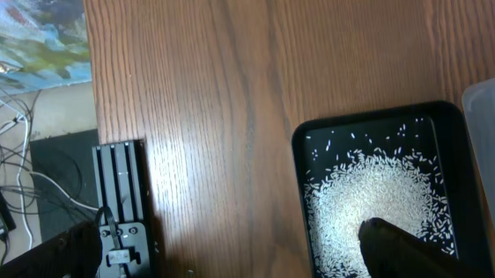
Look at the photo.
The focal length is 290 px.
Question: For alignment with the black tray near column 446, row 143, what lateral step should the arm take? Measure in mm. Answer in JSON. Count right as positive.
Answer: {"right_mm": 253}

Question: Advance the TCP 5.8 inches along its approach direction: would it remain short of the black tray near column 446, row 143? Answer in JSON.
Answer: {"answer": true}

